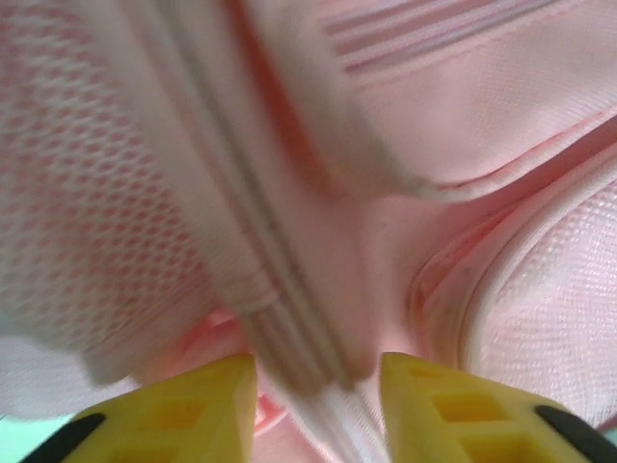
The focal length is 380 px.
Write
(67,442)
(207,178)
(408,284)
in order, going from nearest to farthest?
(67,442) → (207,178) → (408,284)

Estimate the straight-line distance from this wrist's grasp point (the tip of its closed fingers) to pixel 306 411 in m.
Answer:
0.02

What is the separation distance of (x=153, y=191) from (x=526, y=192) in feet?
0.33

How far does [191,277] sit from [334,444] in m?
0.06

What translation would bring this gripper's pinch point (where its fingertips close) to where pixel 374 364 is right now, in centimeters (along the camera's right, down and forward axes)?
(1.6, 0.2, 1.0)

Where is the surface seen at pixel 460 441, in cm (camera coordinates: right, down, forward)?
(2.2, 3.2, 5.6)

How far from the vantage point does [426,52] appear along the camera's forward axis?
0.08 m

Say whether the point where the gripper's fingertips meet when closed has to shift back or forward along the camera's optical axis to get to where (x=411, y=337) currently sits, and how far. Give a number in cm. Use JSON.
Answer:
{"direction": "forward", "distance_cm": 2.0}

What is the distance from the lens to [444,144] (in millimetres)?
86

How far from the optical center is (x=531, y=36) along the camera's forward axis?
89 millimetres

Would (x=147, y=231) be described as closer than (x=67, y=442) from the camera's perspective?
No

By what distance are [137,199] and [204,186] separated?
15 mm

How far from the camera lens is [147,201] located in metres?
0.08

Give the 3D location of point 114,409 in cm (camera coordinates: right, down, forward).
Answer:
(-3.5, 3.1, 6.6)

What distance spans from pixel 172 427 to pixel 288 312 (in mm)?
35

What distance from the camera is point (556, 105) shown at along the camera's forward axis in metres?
0.09

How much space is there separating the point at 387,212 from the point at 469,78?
3.7 cm

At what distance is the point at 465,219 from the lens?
107mm

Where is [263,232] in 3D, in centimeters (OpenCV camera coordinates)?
(-1.1, 0.0, 8.3)

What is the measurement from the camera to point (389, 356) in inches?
3.43

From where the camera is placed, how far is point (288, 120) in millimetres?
83

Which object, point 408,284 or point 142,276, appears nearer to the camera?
point 142,276

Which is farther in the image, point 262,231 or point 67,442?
point 262,231

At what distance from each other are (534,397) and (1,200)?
0.10m

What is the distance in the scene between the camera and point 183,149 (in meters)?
0.07

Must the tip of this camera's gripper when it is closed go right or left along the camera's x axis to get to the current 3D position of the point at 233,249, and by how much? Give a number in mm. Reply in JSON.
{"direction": "left", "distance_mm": 19}

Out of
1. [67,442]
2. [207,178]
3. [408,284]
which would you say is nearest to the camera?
[67,442]
